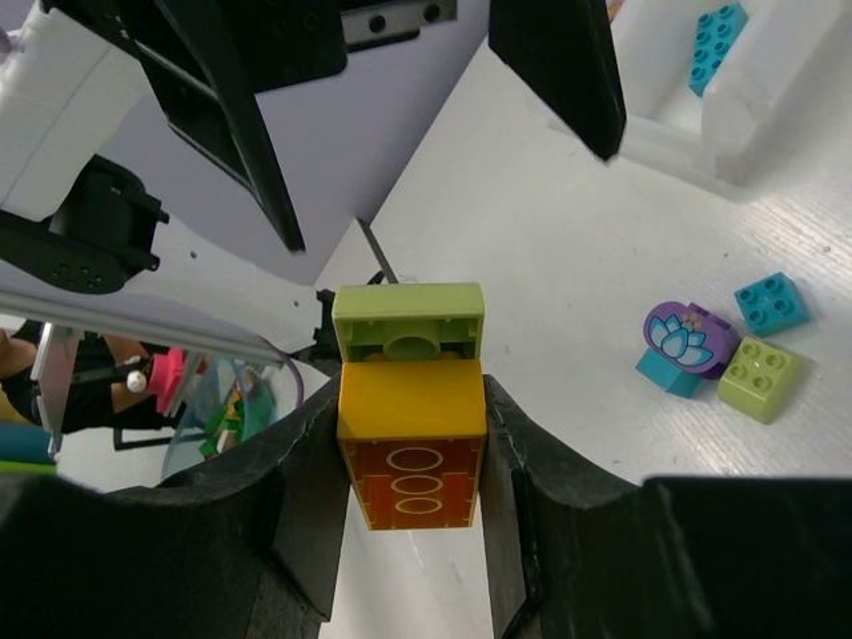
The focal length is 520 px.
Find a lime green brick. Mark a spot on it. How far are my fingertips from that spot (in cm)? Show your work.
Where the fingertips would meet: pixel (417, 381), depth ≈ 14.9 cm
Lime green brick: pixel (762, 373), depth ≈ 33.1 cm
Forward = object depth - fingertip depth = 33.1 - 14.9 = 18.2 cm
Right of the fingertips ≈ 21.4 cm
Down from the fingertips ≈ 1.8 cm
Distance = √(forward² + right² + down²) = √(18.2² + 21.4² + 1.8²) = 28.2 cm
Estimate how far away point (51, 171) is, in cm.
32.5
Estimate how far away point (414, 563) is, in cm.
57.5
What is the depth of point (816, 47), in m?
0.369
